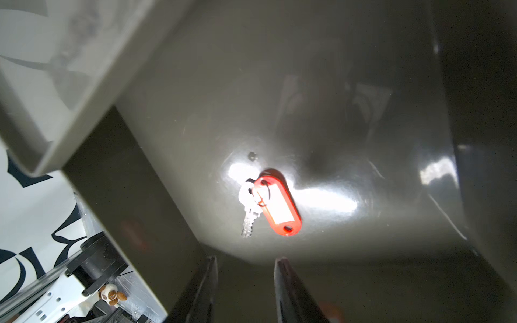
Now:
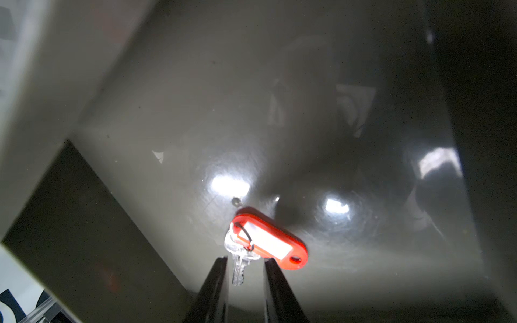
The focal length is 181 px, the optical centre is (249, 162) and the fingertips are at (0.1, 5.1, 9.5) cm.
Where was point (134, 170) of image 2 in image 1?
[164, 128]
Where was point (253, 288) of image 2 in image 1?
[259, 241]
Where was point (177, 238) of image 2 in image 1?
[196, 192]
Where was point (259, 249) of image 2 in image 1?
[267, 211]
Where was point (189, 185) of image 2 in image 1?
[212, 145]
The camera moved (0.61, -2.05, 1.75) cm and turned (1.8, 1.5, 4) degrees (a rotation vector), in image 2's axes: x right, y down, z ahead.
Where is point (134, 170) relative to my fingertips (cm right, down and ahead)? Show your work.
In image 1: (164, 128)
Lens distortion: small, but non-square pixels can throw off triangulation
Depth ~ 11.9 cm
Right of the camera = (x - centre x) * depth / focal length = (134 - 249) * 11.9 / 181 = -7.6 cm
Down from the camera = (y - centre y) * depth / focal length = (170 - 162) * 11.9 / 181 = 0.5 cm
Offset = (right, down, depth) - fingertips = (-7.6, 0.5, 11.9) - (0.1, 5.1, 9.5) = (-7.7, -4.6, 2.4) cm
If I closed now, would that point be between the fingertips? no
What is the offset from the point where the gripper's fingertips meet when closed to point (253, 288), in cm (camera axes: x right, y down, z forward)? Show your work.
In image 1: (259, 241)
Lens distortion: small
Corrected for the turn = (259, 241) rotated by (-1.8, -1.5, -4) degrees = (260, 247)
Disparity in y = 247 - 288 = -41 px
Pixels from centre = 247 - 162 = 85 px
Depth = (focal length * move down - pixels from centre * move ahead) / disparity = (181 * (-2.05) - 85 * 1.75) / (-41) = (-371.05 - 148.75) / (-41) = -519.8 / (-41) = 12.7 cm
Right of the camera ~ 0.3 cm
Down from the camera ~ 8.3 cm
Offset = (right, down, depth) - fingertips = (0.3, 8.3, 12.7) - (0.1, 5.1, 9.5) = (0.2, 3.2, 3.2) cm
If I closed now, would that point be between the fingertips? no
